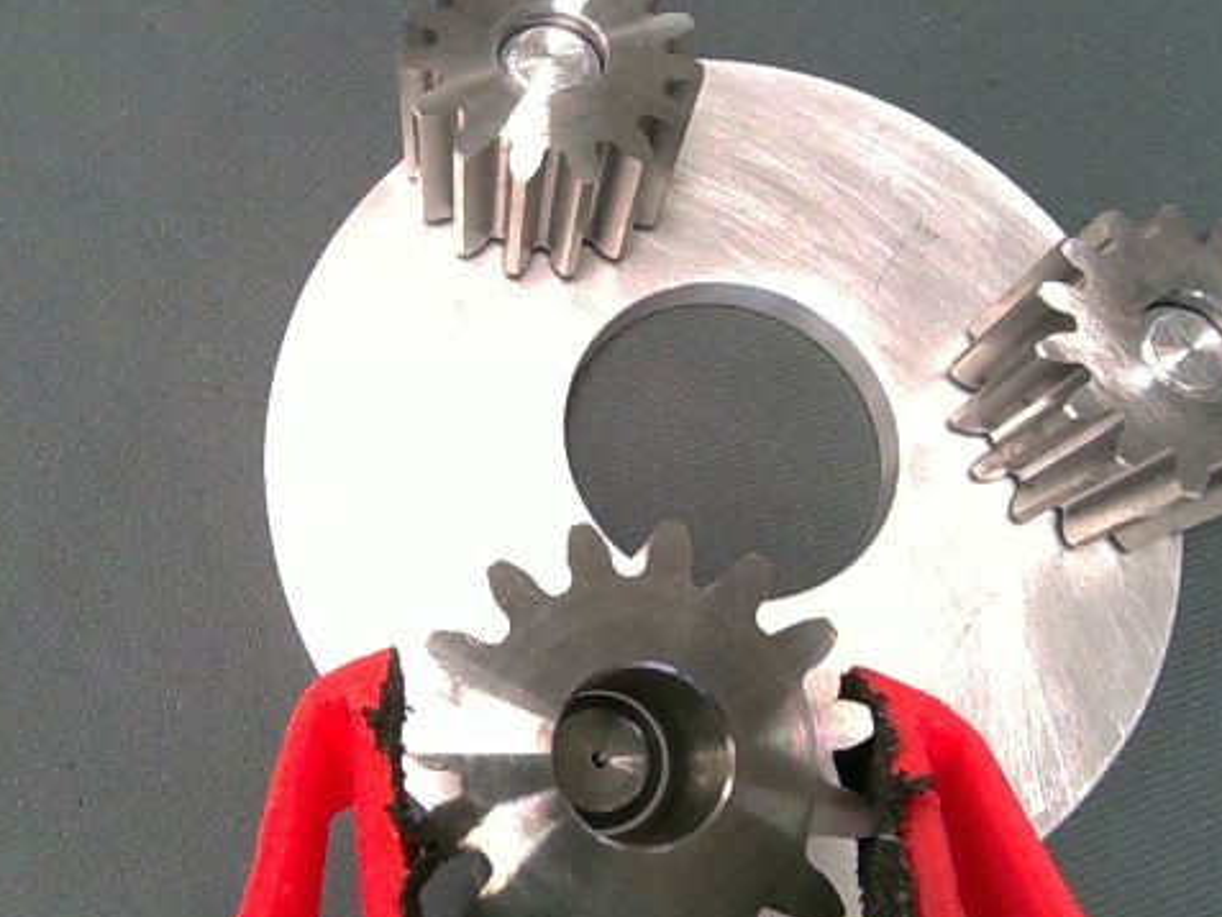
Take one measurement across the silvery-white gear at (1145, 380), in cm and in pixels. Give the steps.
Actual size: about 4.1 cm
Opposite edges: (1084, 234), (1205, 521)
Size in the image = sqrt((1205 - 1084)^2 + (521 - 234)^2) = 311 px
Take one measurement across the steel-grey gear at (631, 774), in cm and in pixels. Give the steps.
Actual size: about 3.3 cm
Opposite edges: (453, 832), (816, 715)
Size in the image = sqrt((816 - 453)^2 + (832 - 715)^2) = 381 px
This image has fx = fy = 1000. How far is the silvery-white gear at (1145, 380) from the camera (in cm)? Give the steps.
Distance = focal length * actual size / size in the image = 1000 * 4.1 / 311 = 13.2 cm
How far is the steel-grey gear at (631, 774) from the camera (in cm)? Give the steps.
Distance = focal length * actual size / size in the image = 1000 * 3.3 / 381 = 8.7 cm
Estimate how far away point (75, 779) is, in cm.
13.2
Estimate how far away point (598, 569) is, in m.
0.093
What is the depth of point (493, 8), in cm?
13.7
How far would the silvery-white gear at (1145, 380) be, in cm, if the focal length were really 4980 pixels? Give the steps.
Distance = focal length * actual size / size in the image = 4980 * 4.1 / 311 = 65.7 cm
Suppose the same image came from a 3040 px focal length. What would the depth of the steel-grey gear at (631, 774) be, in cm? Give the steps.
Distance = focal length * actual size / size in the image = 3040 * 3.3 / 381 = 26.3 cm
